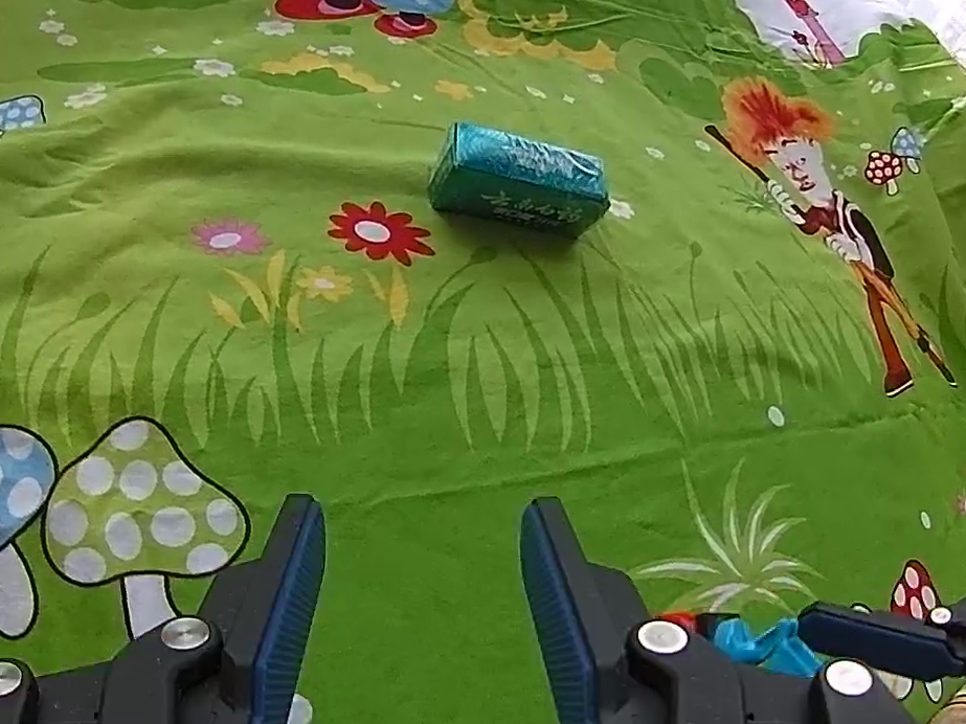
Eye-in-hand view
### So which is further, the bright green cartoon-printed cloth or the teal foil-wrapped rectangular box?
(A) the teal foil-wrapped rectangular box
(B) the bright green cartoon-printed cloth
(A)

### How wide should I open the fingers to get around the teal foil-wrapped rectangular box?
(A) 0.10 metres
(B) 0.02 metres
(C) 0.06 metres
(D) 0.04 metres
(D)

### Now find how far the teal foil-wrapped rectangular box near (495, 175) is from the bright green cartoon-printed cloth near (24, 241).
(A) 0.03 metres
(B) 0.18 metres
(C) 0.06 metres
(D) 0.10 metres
(B)

